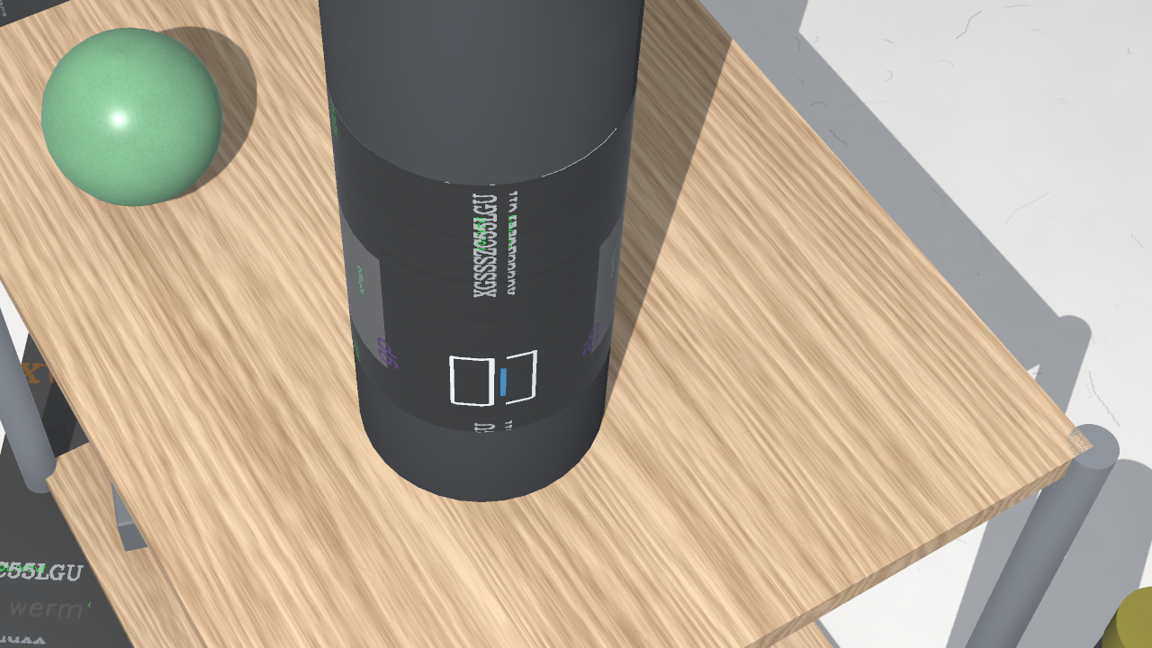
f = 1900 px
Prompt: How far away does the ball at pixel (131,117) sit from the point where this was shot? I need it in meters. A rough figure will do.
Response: 0.58 m

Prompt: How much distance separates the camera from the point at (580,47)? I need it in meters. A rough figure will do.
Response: 0.42 m

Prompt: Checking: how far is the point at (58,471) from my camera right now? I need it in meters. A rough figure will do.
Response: 0.87 m

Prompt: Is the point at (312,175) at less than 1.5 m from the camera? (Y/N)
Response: Y

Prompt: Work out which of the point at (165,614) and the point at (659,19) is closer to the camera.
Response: The point at (659,19)

